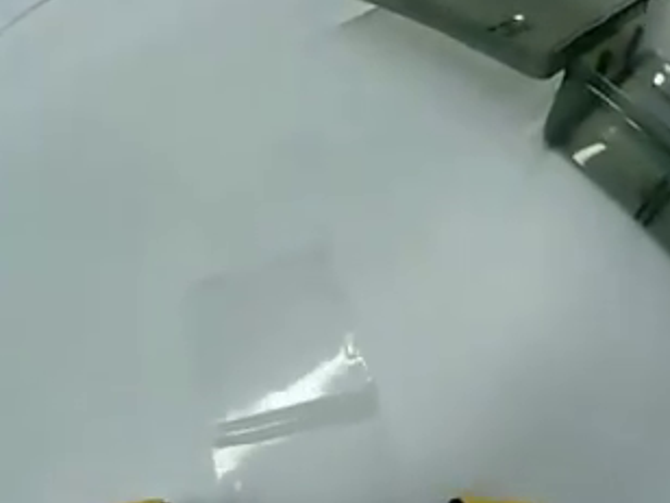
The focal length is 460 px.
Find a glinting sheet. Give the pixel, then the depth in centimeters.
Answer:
(286, 369), 13.8 centimeters

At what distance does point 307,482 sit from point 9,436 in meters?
0.111

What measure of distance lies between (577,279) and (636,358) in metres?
0.036

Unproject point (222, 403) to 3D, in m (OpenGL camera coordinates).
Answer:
(-0.034, -0.046, -0.133)

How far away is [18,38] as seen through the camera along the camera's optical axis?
266mm

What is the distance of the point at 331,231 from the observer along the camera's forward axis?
0.527 feet

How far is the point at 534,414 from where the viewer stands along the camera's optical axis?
12.7 cm

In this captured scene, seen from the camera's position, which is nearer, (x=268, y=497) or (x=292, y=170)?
(x=268, y=497)

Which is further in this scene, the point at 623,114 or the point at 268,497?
the point at 623,114

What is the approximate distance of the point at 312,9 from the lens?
234 mm

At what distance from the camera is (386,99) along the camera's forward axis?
194mm

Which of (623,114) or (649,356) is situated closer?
(649,356)

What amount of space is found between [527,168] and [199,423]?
0.505 ft

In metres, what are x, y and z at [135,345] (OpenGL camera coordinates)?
(-0.067, -0.031, -0.143)

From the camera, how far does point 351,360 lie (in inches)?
5.44

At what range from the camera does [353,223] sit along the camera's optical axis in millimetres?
162

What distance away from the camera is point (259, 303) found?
0.148m
